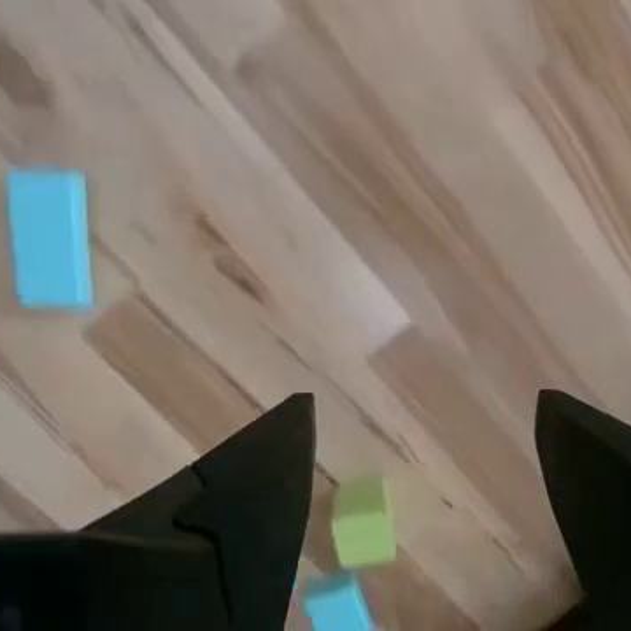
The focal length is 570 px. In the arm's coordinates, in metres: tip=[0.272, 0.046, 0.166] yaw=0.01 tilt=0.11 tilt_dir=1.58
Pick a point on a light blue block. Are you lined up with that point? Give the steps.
Light blue block: pixel (46, 191)
Where the gripper would land: (401, 267)
Error right in the picture ~ -0.158 m
Error up in the picture ~ 0.039 m
Picture right, in the arm's axes = (cos(yaw), sin(yaw)) = (cos(0.01), sin(0.01)) = (1.000, 0.010)
Picture up, in the arm's axes = (-sin(yaw), cos(yaw)) = (-0.010, 1.000)
Move = error right * picture right + error up * picture up = -0.158 * (1.000, 0.010) + 0.039 * (-0.010, 1.000) = (-0.158, 0.037) m
Target = tip + move = (0.272, 0.046) + (-0.158, 0.037) = (0.114, 0.083) m
Length of the move = sqrt((-0.158)**2 + 0.037**2) = 0.162 m
Lined up (within 0.02 m)? 0.162 >= 0.02, so no
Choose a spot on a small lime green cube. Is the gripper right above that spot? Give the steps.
Small lime green cube: pixel (361, 507)
Where the gripper would land: (401, 267)
Error right in the picture ~ -0.020 m
Error up in the picture ~ -0.120 m
Picture right, in the arm's axes = (cos(yaw), sin(yaw)) = (cos(0.01), sin(0.01)) = (1.000, 0.010)
Picture up, in the arm's axes = (-sin(yaw), cos(yaw)) = (-0.010, 1.000)
Move = error right * picture right + error up * picture up = -0.020 * (1.000, 0.010) + (-0.120) * (-0.010, 1.000) = (-0.019, -0.120) m
Target = tip + move = (0.272, 0.046) + (-0.019, -0.120) = (0.253, -0.074) m
Length of the move = sqrt((-0.019)**2 + (-0.120)**2) = 0.121 m
Lined up (within 0.02 m)? 0.121 >= 0.02, so no
